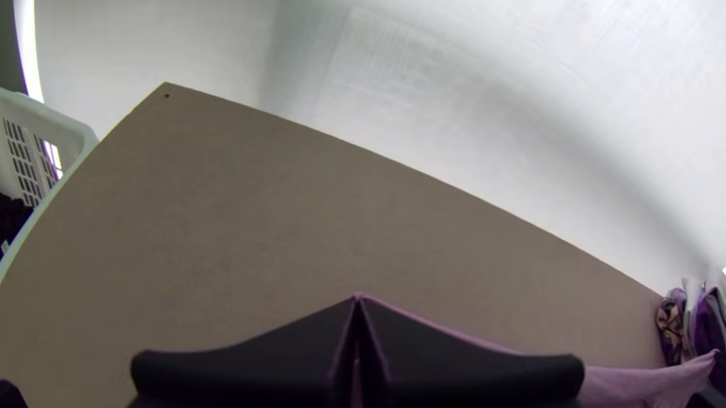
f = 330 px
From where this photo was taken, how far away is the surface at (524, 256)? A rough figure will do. 357 millimetres
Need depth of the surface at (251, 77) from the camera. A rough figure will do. 386 millimetres
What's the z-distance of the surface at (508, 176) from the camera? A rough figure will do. 450 millimetres
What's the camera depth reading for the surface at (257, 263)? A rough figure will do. 237 millimetres
